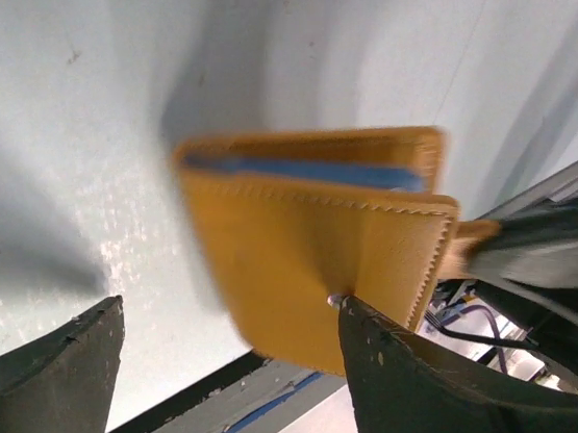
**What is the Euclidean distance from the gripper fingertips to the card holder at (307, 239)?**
It's 0.037 metres.

